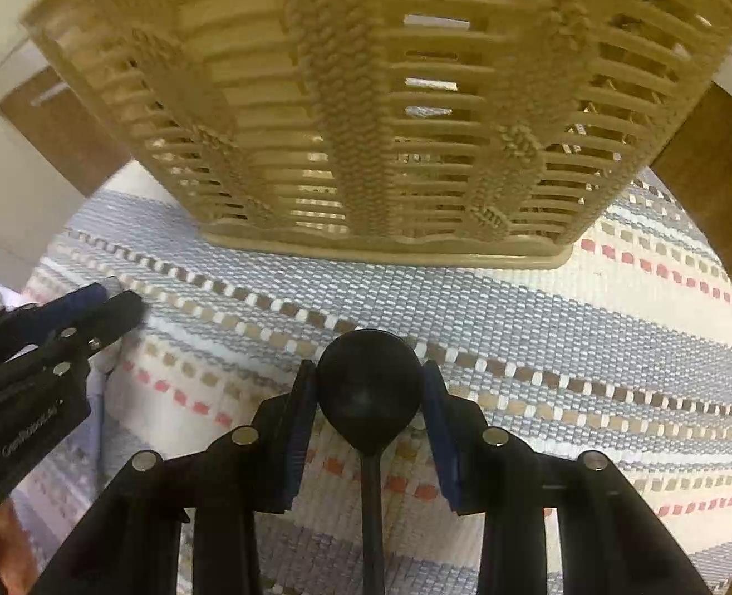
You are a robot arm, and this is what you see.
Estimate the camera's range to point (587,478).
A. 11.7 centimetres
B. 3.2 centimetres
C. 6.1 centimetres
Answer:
C
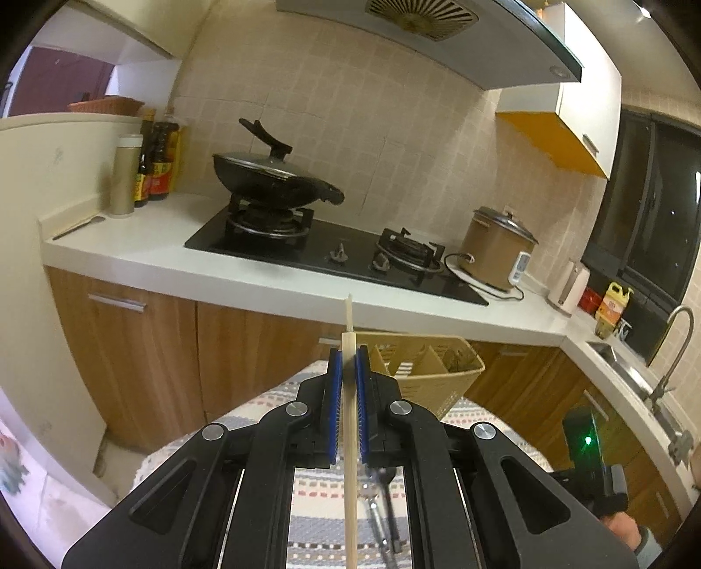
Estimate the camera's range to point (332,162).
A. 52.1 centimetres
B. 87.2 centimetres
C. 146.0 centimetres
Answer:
B
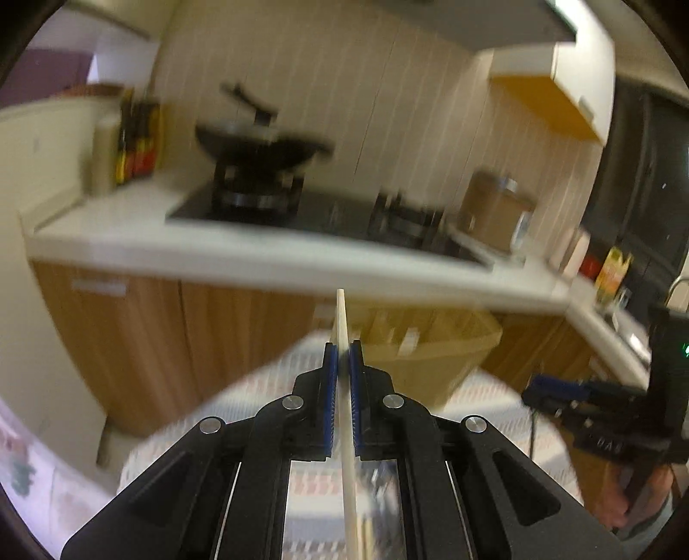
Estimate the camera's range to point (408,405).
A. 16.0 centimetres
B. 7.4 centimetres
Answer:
B
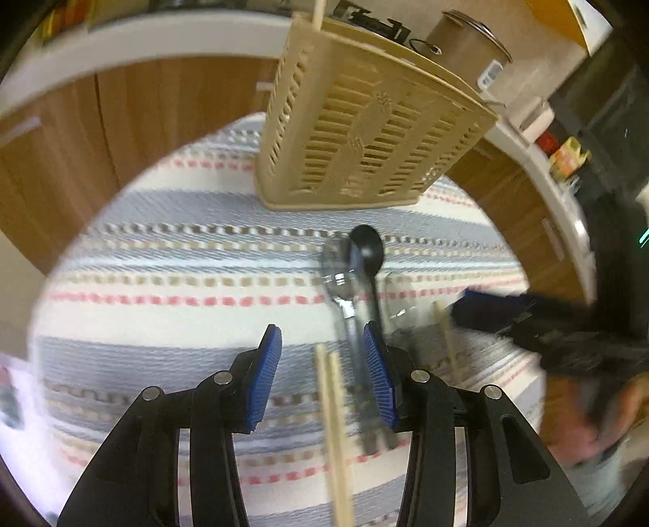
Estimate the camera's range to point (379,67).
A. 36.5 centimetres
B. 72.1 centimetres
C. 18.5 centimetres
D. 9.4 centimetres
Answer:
D
